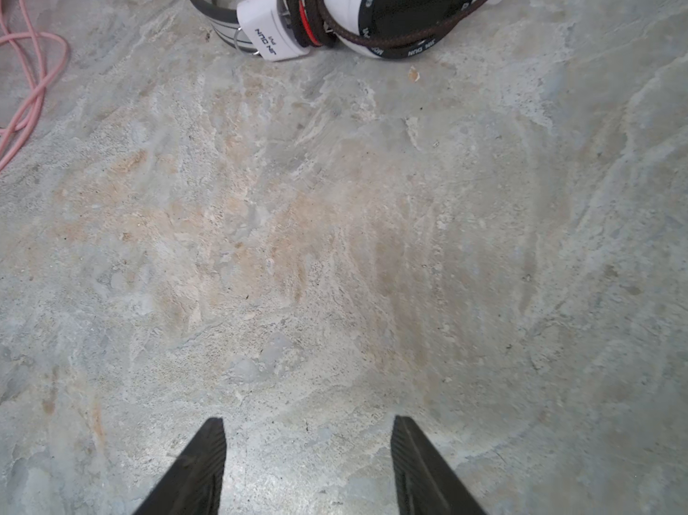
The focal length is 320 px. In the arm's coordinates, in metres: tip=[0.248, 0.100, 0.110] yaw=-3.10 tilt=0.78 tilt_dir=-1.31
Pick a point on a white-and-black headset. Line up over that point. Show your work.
White-and-black headset: pixel (386, 2)
Going straight down, the gripper lands at: (338, 395)
Offset right in the picture ~ 0.040 m
Offset up in the picture ~ 0.193 m
Picture right, in the arm's axes = (cos(yaw), sin(yaw)) = (cos(-3.10), sin(-3.10)) = (-0.999, -0.042)
Picture up, in the arm's axes = (-sin(yaw), cos(yaw)) = (0.042, -0.999)
Move = offset right * picture right + offset up * picture up = 0.040 * (-0.999, -0.042) + 0.193 * (0.042, -0.999) = (-0.032, -0.194) m
New position = tip + move = (0.248, 0.100) + (-0.032, -0.194) = (0.216, -0.094) m
Length of the move = sqrt((-0.032)**2 + (-0.194)**2) = 0.197 m
Lined up to begin with (within 0.02 m)? 0.197 >= 0.02, so no
